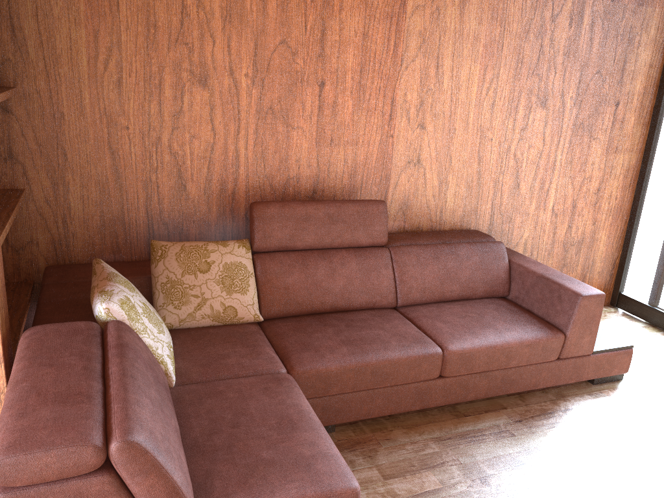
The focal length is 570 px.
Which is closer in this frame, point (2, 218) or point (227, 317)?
point (2, 218)

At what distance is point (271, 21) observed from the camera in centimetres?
238

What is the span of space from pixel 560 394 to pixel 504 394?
0.31 metres

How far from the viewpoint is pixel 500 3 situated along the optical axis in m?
2.76

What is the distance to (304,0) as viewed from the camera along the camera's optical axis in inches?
95.0

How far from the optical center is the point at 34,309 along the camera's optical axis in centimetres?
237

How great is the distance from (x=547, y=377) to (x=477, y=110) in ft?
4.37

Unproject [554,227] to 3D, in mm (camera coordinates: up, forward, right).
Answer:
(144, 3316, 1227)

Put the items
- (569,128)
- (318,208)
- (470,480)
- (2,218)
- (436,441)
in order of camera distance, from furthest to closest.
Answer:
(569,128) → (318,208) → (436,441) → (470,480) → (2,218)

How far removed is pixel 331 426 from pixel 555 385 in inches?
41.7

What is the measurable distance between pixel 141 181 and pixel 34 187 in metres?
0.40

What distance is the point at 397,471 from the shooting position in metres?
1.98

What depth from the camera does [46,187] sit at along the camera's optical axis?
2.25 metres

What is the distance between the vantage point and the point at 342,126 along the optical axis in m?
2.64

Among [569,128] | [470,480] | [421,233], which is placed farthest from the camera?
[569,128]

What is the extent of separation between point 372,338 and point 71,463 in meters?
1.29

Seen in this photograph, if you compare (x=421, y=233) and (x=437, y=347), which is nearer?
(x=437, y=347)

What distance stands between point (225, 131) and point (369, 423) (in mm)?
1342

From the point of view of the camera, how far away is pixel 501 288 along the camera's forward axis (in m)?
2.79

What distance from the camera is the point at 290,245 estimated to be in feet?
8.03

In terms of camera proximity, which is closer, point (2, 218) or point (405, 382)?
point (2, 218)

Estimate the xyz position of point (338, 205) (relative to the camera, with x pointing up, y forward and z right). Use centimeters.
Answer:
(20, 252, -1)

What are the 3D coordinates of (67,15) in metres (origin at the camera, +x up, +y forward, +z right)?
(0.87, 2.11, -1.00)
